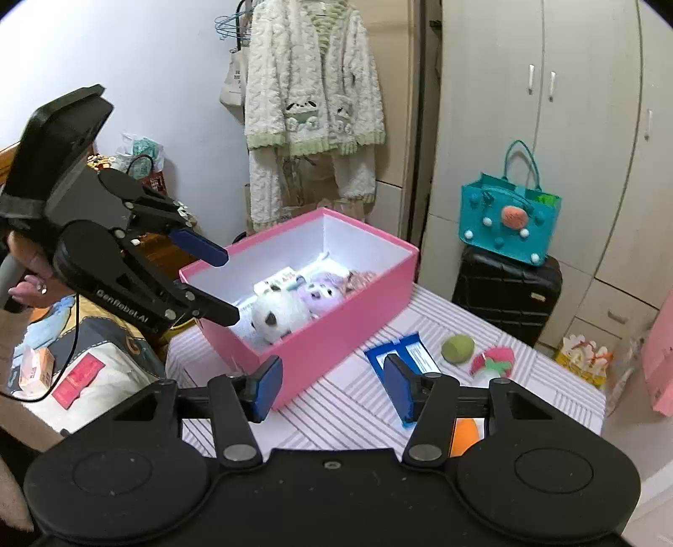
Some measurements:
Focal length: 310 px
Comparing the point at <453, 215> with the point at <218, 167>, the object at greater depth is the point at <218, 167>.
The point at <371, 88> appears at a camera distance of ninety-nine centimetres.
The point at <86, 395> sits fifty-eight centimetres from the camera.
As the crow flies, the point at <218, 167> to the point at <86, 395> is one hundred twenty-six centimetres.
